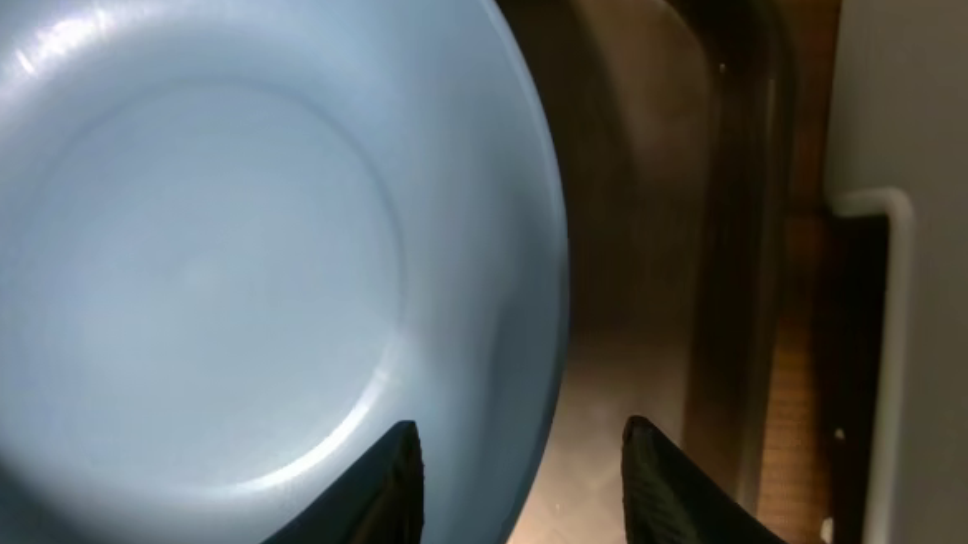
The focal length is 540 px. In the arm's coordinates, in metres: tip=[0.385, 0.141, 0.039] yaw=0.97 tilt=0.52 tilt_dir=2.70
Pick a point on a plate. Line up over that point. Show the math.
Plate: pixel (277, 220)
Going straight down, the gripper lands at: (526, 417)
Error right in the image ≈ -0.070 m
Error up in the image ≈ 0.053 m
Image right, in the arm's axes = (cos(yaw), sin(yaw)) = (cos(0.97), sin(0.97)) = (0.565, 0.825)
Image up, in the arm's axes = (-sin(yaw), cos(yaw)) = (-0.825, 0.565)
Move = error right * image right + error up * image up = -0.070 * (0.565, 0.825) + 0.053 * (-0.825, 0.565) = (-0.083, -0.028) m
Target = tip + move = (0.385, 0.141) + (-0.083, -0.028) = (0.302, 0.113) m
Length of the move = sqrt((-0.083)^2 + (-0.028)^2) = 0.088 m
Lined up before moving (within 0.02 m)? 0.088 >= 0.02, so no
